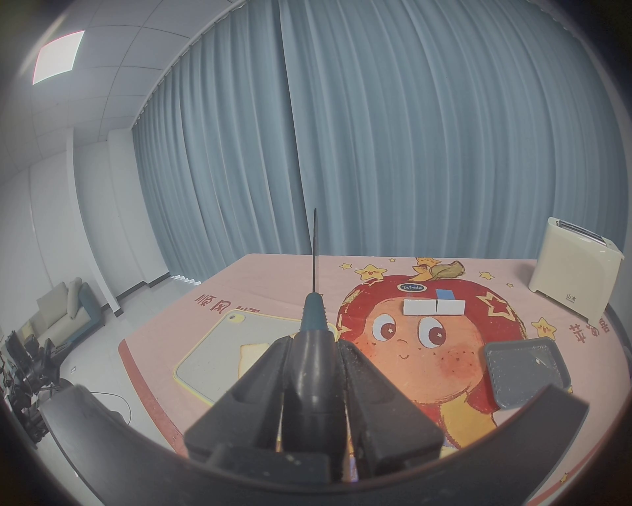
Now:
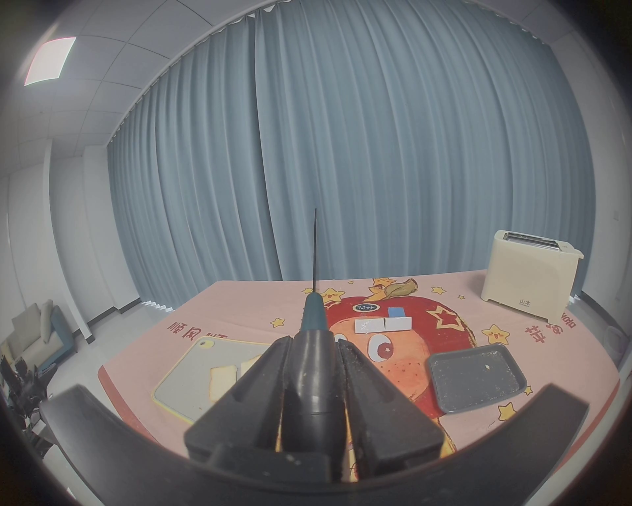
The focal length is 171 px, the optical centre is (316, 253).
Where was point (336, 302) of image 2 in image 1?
[378, 279]
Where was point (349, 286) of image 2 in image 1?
[391, 264]
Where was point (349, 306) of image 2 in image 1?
[393, 285]
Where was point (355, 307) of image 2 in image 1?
[399, 287]
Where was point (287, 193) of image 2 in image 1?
[320, 165]
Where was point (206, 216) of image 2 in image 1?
[235, 190]
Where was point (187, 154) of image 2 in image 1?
[214, 128]
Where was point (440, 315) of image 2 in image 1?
[490, 302]
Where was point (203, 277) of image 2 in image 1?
[231, 251]
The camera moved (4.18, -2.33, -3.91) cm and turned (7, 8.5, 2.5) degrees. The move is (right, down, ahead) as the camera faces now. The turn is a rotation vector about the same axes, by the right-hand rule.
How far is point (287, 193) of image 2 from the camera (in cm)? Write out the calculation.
Match in image 1: (320, 165)
Lens distortion: too large to triangulate
Depth by eye ~ 100.8 cm
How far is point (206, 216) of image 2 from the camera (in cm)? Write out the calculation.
Match in image 1: (235, 190)
Lens distortion: too large to triangulate
Depth by eye ~ 121.2 cm
